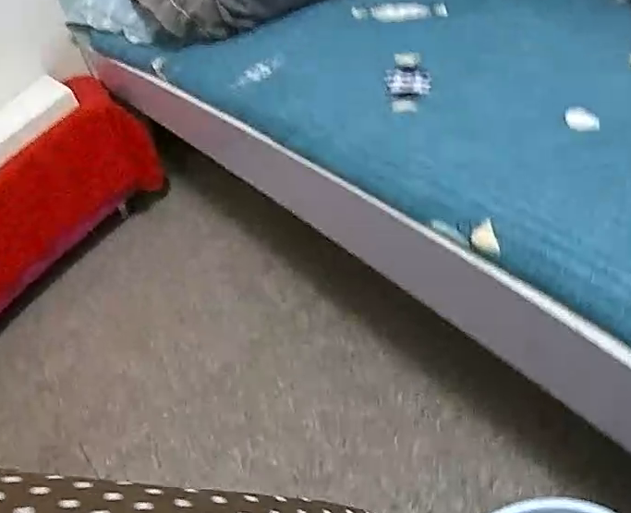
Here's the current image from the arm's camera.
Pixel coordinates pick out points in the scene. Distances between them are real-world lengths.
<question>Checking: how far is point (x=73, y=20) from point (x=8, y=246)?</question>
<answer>About 0.62 m.</answer>
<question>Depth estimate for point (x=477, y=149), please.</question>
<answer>About 0.62 m.</answer>
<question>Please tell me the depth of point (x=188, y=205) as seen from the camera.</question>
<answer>About 1.43 m.</answer>
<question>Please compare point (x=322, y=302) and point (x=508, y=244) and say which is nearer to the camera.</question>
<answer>Point (x=508, y=244).</answer>
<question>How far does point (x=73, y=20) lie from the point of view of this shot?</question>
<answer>About 1.37 m.</answer>
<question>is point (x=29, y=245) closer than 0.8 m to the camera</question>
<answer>No.</answer>
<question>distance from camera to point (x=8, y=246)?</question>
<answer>About 1.23 m.</answer>
